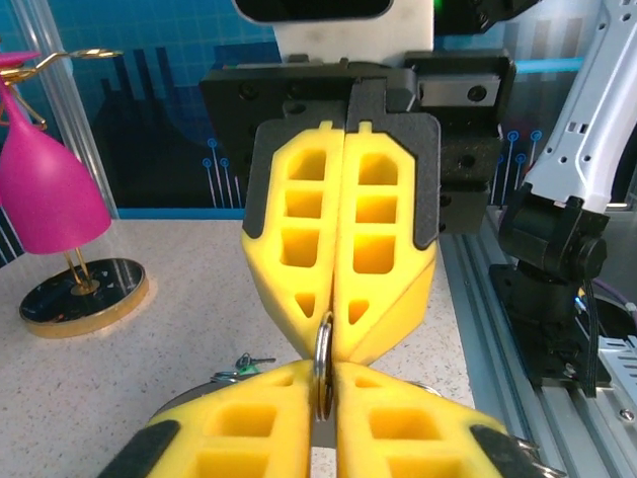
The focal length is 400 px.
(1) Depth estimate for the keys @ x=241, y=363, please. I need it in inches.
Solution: 17 inches
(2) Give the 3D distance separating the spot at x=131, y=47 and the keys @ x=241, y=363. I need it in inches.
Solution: 23 inches
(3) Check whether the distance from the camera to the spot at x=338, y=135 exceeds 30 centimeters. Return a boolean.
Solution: False
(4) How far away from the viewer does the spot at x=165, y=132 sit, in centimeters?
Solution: 75 centimeters
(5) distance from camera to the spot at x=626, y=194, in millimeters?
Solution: 650 millimeters
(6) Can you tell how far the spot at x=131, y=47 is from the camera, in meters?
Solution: 0.68 meters
